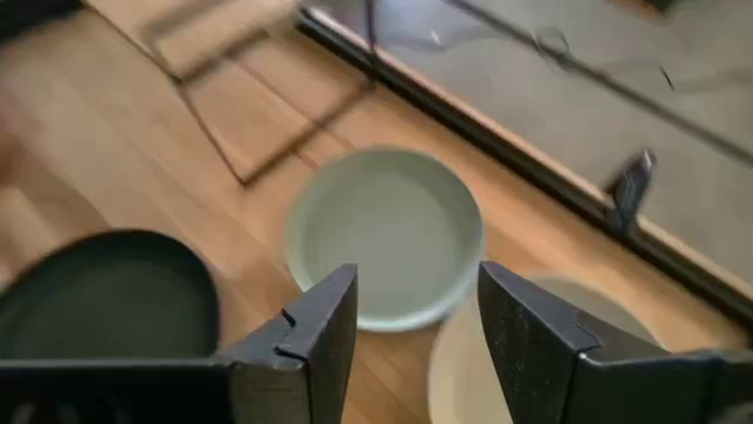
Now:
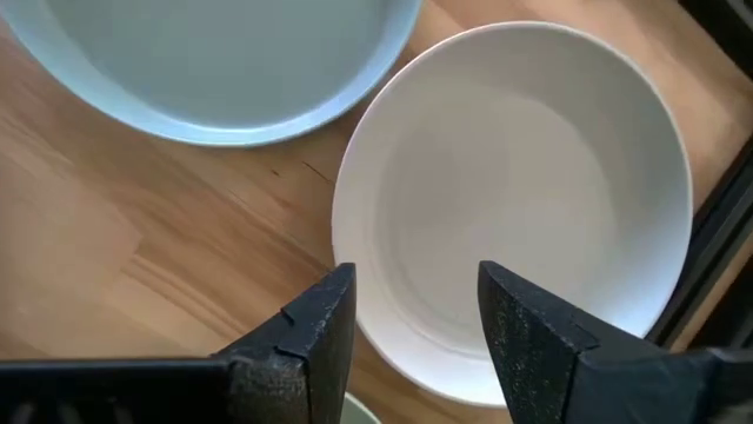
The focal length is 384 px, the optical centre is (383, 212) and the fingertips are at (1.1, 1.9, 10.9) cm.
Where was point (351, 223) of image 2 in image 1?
[440, 391]
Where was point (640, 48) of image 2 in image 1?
[627, 292]
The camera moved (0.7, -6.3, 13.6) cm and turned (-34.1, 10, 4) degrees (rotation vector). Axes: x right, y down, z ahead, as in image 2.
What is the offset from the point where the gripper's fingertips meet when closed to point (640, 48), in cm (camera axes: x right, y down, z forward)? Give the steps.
In image 1: (627, 292)
Lens distortion: small
Corrected for the turn = (627, 292) rotated by (34.1, -10, -4) degrees = (550, 42)
Disparity in x = 550 - 640 = -90 px
Pixels from centre = 550 - 383 = 167 px
Depth = (focal length * move right - pixels from centre * move ahead) / disparity = (384 * 0.7 - 167 * 13.6) / (-90) = (268.8 - 2271.2) / (-90) = -2002.4 / (-90) = 22.2 cm
Right of the camera ~ 15.1 cm
Down from the camera ~ -9.6 cm
From the fingertips = (right, down, depth) - fingertips = (15.1, -9.6, 22.2) - (1.1, 1.9, 10.9) = (14.0, -11.5, 11.3) cm
Between the fingers? no
